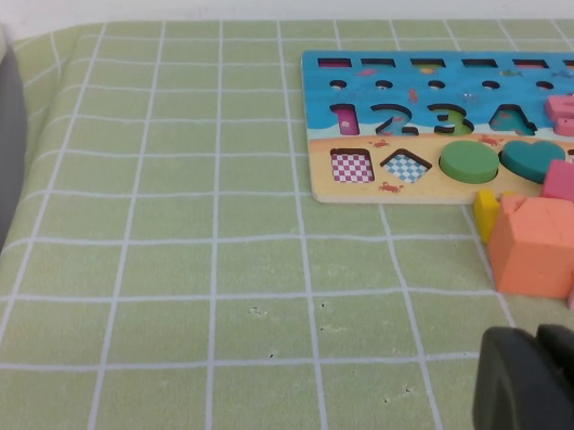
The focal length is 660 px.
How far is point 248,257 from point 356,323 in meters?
0.07

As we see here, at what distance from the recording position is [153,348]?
31.3 centimetres

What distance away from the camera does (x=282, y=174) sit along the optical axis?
426mm

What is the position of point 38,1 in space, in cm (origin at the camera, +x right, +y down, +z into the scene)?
(-22.3, -19.1, 59.1)

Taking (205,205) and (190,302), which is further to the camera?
(205,205)

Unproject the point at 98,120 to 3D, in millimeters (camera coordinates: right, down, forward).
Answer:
(-136, -68, 472)

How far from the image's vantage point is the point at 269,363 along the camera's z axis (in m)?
0.31

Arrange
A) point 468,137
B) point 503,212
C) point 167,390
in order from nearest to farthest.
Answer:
point 167,390 < point 503,212 < point 468,137

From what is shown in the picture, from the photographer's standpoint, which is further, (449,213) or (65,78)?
(65,78)

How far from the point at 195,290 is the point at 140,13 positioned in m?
0.36

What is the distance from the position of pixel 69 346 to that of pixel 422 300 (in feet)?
0.58

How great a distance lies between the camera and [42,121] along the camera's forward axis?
0.53 m

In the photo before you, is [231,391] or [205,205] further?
[205,205]

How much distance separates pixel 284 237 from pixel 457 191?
11.3cm

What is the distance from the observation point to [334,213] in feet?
1.30

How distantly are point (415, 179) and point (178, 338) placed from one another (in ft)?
0.60

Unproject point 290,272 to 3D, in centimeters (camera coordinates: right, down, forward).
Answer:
(0.2, 3.1, 35.7)

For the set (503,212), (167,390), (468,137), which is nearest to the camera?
(167,390)

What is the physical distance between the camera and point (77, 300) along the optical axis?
0.34 metres

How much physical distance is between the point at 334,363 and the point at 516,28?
0.43 m

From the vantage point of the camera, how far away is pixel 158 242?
374 mm

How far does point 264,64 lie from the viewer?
0.55m

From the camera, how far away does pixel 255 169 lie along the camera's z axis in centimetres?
43.1
